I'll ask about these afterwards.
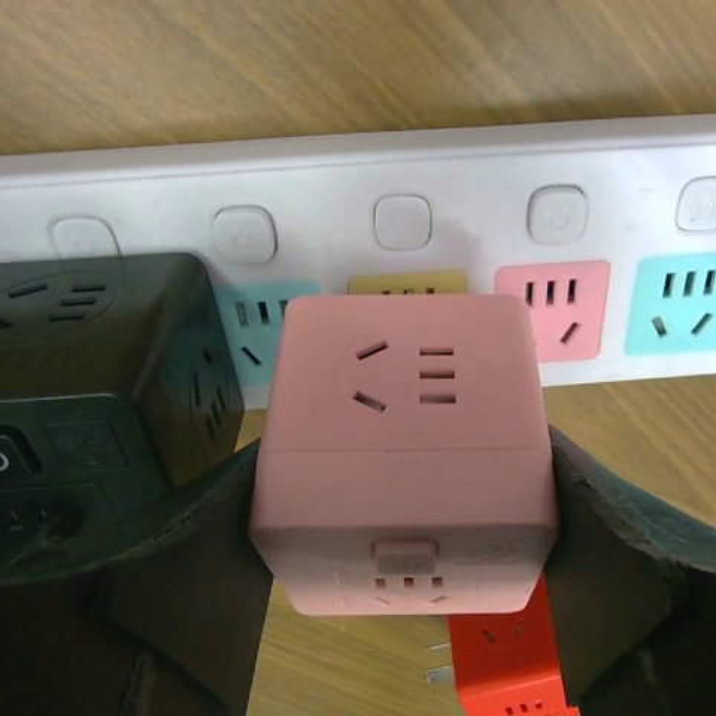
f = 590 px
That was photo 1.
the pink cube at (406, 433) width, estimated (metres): 0.058
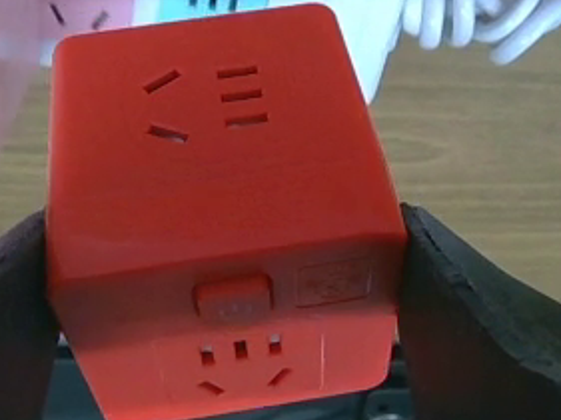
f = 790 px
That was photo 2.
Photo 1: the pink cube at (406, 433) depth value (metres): 0.119
